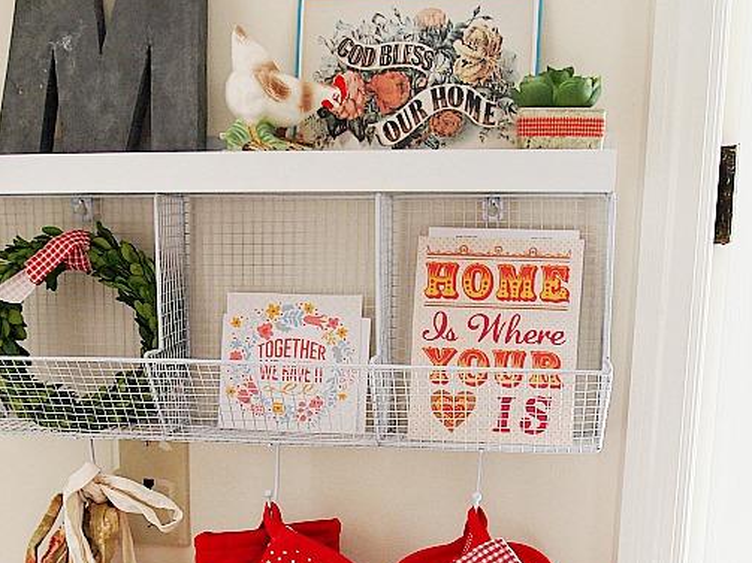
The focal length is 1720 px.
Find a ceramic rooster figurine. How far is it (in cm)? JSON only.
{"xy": [269, 97], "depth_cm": 135.5}
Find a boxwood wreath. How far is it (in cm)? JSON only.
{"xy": [12, 332], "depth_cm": 145.5}
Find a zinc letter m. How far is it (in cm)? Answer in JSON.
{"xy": [109, 58], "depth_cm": 143.2}
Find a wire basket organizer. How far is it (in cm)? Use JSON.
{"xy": [283, 266], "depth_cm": 148.9}
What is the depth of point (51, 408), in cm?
144.8
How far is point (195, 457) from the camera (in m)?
1.551
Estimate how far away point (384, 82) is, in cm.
142.6
